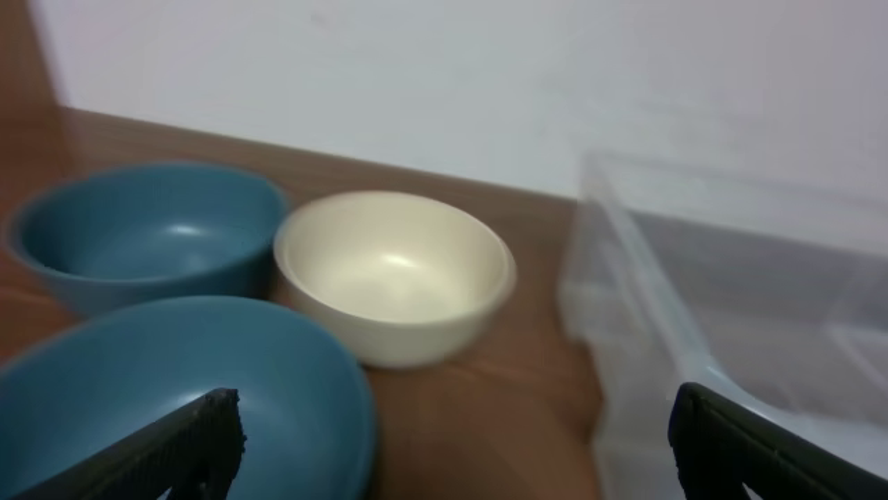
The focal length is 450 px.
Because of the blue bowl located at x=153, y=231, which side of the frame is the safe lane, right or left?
right
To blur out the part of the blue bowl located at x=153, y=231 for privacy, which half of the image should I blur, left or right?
left
